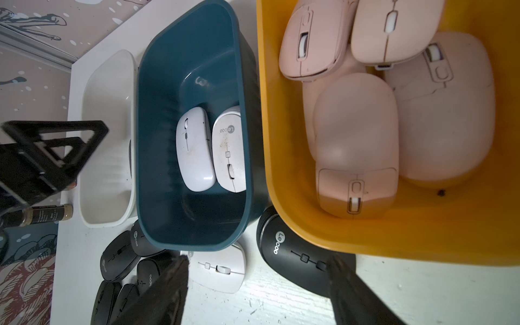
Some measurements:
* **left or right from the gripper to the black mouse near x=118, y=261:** Left.
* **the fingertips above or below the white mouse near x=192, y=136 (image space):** Below.
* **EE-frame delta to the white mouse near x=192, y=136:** Left by 9cm, up by 1cm, forward by 17cm.
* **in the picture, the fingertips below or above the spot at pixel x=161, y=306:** Above.
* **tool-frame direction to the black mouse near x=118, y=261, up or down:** Down.
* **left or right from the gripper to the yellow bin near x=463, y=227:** Right.
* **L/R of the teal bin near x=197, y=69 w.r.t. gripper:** Left.
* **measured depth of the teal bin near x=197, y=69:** 28cm.
